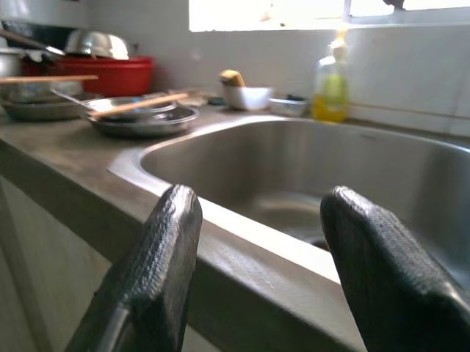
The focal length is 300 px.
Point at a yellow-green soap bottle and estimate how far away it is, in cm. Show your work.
Position in the image: (328, 91)
Edges: (328, 121), (337, 31)
Span in pixels = √((337 - 328)² + (121 - 31)²) = 90 px
Real span ≈ 19.8 cm
Distance from the camera = focal length · real span / span in pixels = 300 · 19.8 / 90 = 66.0 cm
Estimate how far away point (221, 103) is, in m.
0.808
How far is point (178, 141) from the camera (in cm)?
47.2
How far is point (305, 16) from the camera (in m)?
0.892
